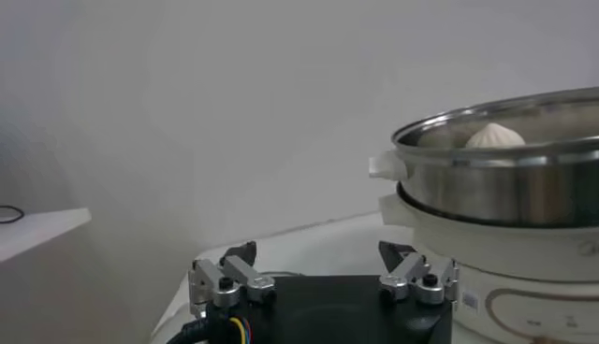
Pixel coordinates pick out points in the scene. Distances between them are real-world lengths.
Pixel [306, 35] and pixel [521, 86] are 47.7 cm apart.
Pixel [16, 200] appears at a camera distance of 69.3 cm.
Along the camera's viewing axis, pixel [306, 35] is 62.6 cm out.
